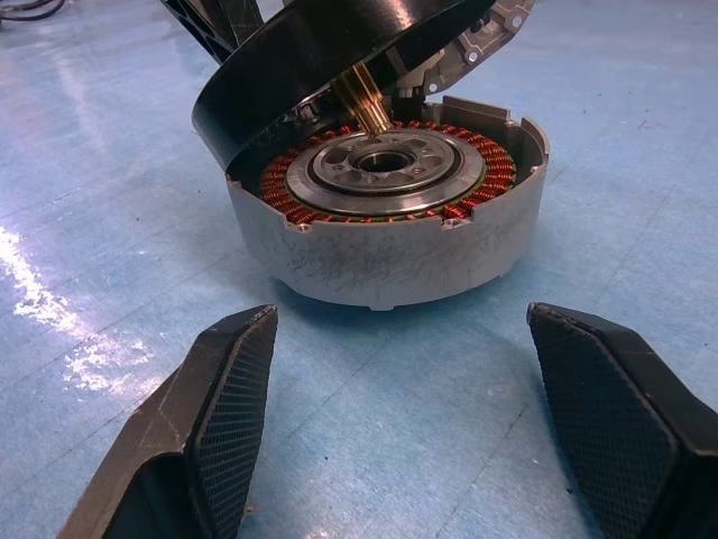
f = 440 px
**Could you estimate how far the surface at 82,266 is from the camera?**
Approx. 161 millimetres.

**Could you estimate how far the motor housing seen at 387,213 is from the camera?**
Approx. 113 millimetres.

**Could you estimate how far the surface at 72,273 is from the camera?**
Approx. 158 millimetres.

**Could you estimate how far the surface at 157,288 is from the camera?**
Approx. 147 millimetres.

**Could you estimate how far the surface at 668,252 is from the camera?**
Approx. 140 millimetres.

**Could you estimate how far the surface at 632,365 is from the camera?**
Approx. 69 millimetres.

